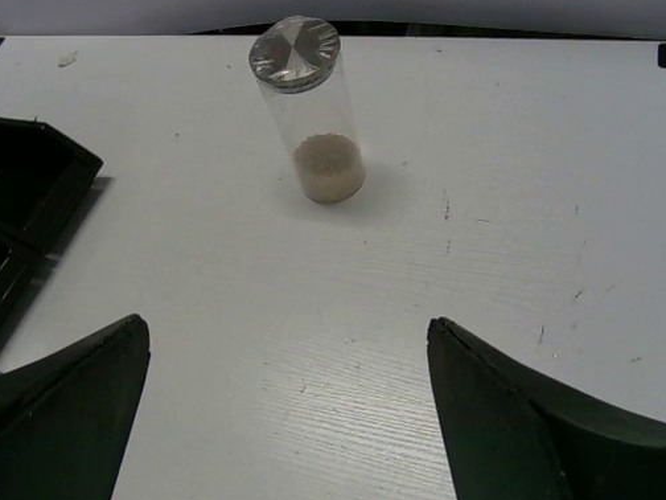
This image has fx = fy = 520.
**Question:** Please identify which of the spot at <172, 46> and the spot at <660, 262> is nearest the camera.
**Answer:** The spot at <660, 262>

**Question:** If you measured from the camera, would the spot at <135, 167> or the spot at <58, 15> be closer?
**Answer:** The spot at <135, 167>

**Question:** For my depth test, please say which of the spot at <286, 77> and the spot at <444, 337> is the farther object.
**Answer:** The spot at <286, 77>

**Question:** The spot at <220, 80> — depth? Roughly is fine. Write numbers in words.
**Answer:** Sixty-two centimetres

